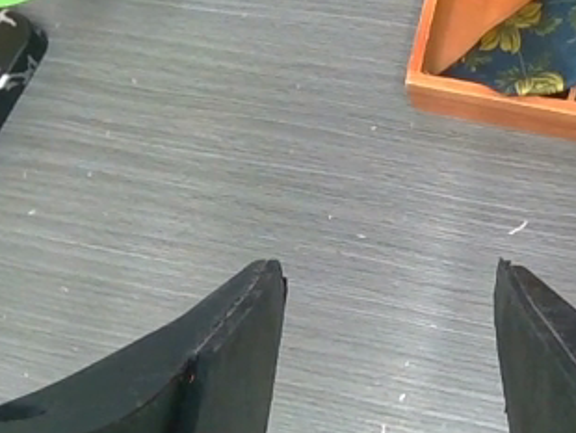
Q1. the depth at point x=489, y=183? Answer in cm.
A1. 40.1 cm, roughly.

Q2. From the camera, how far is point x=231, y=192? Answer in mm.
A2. Roughly 440 mm from the viewpoint.

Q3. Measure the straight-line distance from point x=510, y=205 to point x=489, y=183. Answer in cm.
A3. About 1.7 cm.

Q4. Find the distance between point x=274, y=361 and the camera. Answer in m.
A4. Its depth is about 0.144 m.

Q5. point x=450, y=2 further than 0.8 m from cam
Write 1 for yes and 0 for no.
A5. 0

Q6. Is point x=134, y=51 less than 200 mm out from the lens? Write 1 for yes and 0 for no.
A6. 0

